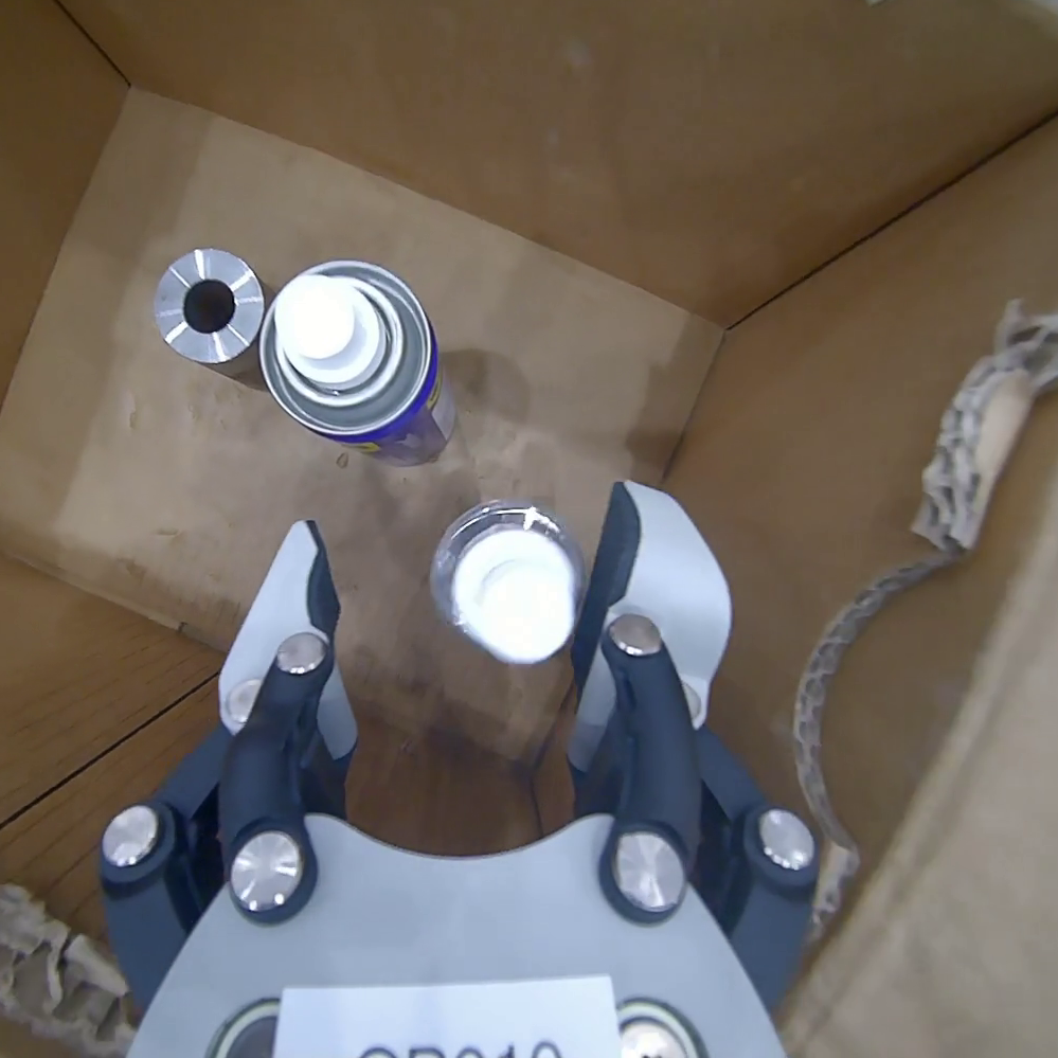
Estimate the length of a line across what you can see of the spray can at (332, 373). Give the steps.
Physical size: about 4.3 cm
Endpoints: (270, 391), (436, 346)
Size in pixels = sqrt((436 - 270)^2 + (391 - 346)^2) = 172 px
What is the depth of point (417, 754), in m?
0.22
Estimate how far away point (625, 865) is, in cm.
6.2
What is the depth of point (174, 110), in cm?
22.0
